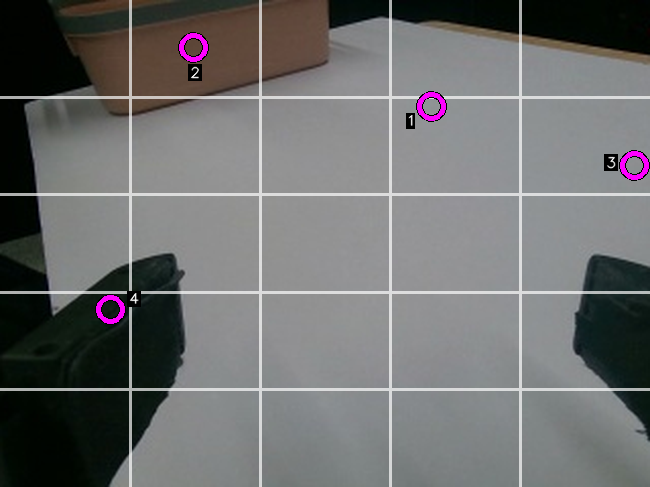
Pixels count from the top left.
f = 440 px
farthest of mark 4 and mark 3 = mark 3
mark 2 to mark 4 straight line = 40 centimetres
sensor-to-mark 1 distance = 37 centimetres
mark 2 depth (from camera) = 41 centimetres
